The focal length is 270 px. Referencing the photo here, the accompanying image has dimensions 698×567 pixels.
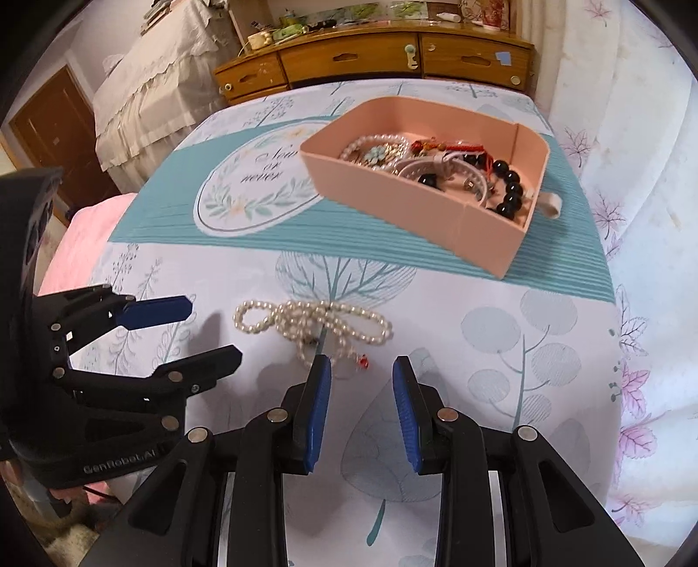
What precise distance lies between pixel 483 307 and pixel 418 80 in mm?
421

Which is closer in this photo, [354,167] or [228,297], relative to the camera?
[354,167]

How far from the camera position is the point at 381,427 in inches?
5.23

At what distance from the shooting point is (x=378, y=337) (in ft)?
0.51

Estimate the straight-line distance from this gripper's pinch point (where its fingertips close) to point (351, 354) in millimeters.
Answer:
26

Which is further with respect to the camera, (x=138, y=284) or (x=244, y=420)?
(x=138, y=284)

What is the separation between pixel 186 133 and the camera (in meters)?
0.91

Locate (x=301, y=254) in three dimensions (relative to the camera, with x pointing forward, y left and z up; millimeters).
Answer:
(194, 44, 33)

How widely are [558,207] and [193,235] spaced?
0.33 m

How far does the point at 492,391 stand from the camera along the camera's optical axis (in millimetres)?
130

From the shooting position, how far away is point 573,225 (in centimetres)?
16.5

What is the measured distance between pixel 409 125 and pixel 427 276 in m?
0.18

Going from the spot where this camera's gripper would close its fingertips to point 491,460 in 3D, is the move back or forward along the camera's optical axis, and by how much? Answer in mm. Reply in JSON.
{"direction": "back", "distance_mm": 65}

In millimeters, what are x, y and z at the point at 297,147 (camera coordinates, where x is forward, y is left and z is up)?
(269, 74, 178)

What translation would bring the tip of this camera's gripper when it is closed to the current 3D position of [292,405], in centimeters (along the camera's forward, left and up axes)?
(-4.3, 2.5, 0.0)

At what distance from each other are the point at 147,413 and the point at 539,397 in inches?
7.60

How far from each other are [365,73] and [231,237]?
843 mm

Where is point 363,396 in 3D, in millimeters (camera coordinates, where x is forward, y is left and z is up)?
(142, -1, -53)

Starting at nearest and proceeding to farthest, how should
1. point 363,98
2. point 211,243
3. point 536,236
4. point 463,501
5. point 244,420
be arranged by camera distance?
point 463,501
point 244,420
point 536,236
point 211,243
point 363,98

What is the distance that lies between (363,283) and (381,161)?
0.12 m

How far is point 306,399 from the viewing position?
0.287 ft

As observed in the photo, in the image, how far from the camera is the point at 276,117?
1.101 feet

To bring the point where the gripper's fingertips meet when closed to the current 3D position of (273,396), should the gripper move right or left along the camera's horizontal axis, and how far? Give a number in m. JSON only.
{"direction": "left", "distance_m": 0.054}

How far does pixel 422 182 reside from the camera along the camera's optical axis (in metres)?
0.19

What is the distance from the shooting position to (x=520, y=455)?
57 millimetres

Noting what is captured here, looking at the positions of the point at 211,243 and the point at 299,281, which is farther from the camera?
the point at 211,243

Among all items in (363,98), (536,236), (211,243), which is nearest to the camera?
(536,236)
